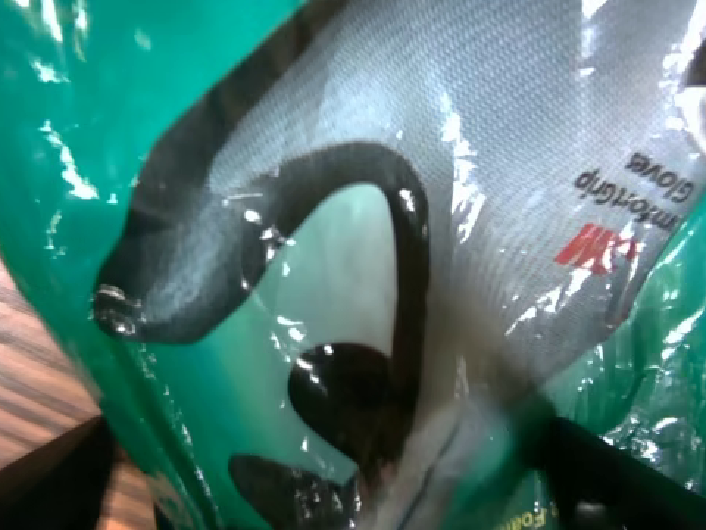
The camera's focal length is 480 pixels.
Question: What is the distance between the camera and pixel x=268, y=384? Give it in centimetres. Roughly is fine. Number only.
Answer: 7

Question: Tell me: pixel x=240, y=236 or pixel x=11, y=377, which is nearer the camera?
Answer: pixel x=240, y=236

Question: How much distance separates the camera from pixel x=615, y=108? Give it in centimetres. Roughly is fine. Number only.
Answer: 8

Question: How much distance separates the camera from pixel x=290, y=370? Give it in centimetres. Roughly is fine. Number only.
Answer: 7

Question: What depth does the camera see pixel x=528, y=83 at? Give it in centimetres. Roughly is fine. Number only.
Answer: 7

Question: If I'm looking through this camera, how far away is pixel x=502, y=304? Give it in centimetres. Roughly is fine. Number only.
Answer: 8

